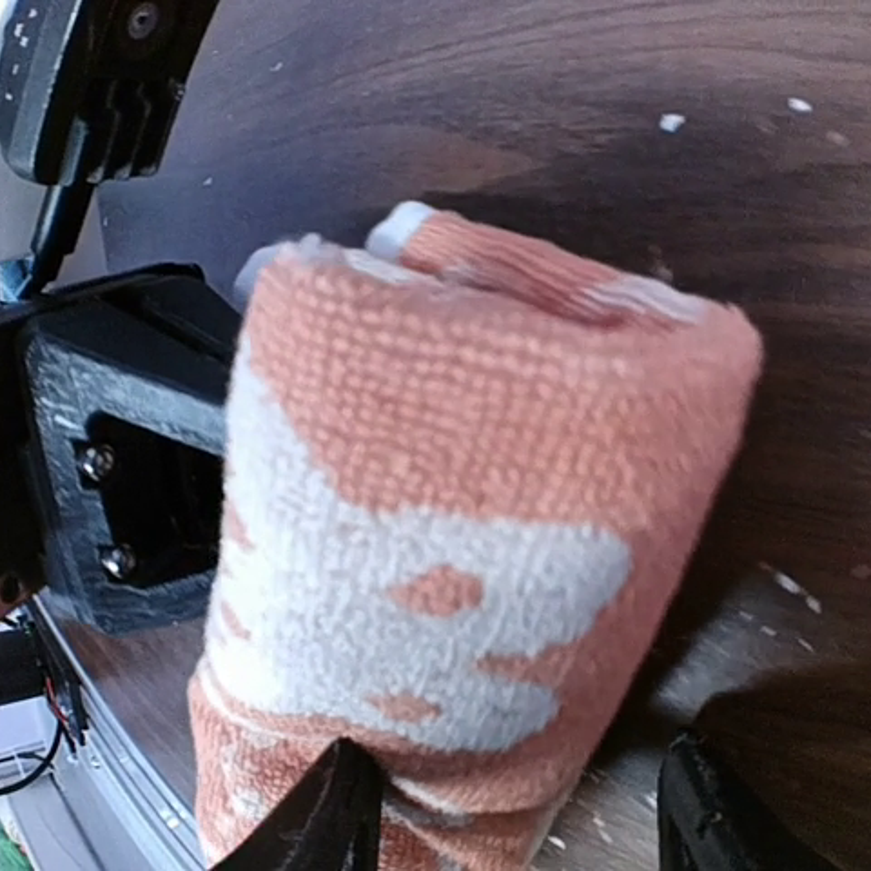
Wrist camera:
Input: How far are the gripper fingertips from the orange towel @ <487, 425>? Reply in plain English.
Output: Looks like 6.2cm.
